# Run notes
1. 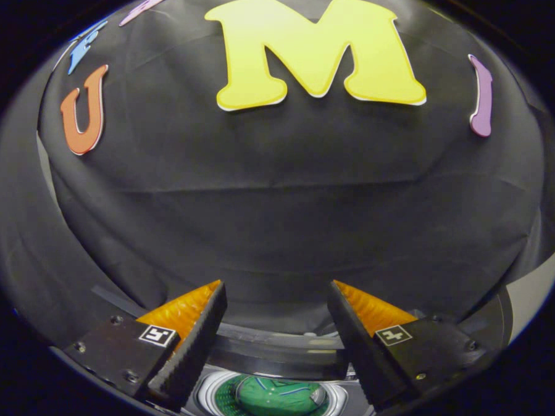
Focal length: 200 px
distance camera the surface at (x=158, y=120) about 32.4 cm
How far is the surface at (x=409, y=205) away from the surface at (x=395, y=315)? about 39.5 cm
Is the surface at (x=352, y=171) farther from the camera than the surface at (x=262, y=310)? no
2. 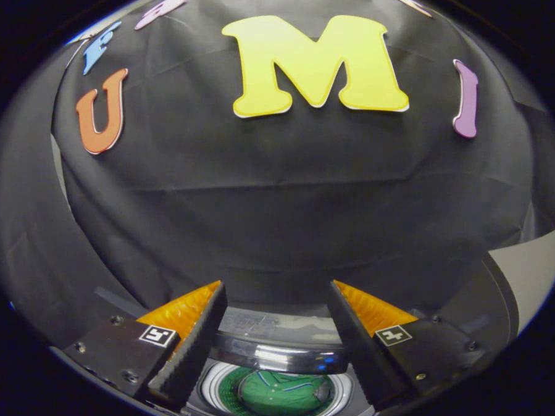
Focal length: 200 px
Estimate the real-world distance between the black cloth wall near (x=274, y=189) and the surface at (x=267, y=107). about 21.1 cm
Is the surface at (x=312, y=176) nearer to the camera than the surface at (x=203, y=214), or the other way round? the surface at (x=312, y=176)
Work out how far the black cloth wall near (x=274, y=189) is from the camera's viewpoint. about 45.8 cm
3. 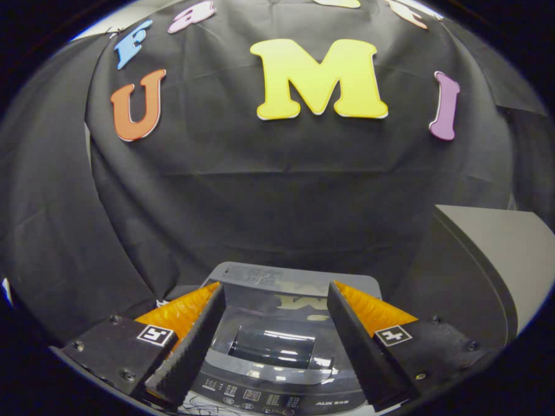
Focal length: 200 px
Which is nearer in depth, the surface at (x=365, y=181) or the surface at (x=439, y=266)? the surface at (x=439, y=266)
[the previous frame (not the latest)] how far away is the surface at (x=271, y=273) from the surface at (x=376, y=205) about 41.6 cm
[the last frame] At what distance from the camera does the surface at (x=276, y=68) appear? about 41.4 cm
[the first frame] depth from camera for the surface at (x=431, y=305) about 67.3 cm
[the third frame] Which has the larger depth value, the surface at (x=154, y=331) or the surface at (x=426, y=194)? the surface at (x=426, y=194)
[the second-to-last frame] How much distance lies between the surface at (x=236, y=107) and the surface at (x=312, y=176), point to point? about 23.8 cm
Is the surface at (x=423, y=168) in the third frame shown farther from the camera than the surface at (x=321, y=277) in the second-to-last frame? no
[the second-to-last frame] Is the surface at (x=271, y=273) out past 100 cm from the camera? no
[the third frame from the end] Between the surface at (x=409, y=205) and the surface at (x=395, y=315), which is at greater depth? the surface at (x=409, y=205)
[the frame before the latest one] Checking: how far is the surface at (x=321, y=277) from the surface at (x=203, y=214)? about 44.7 cm
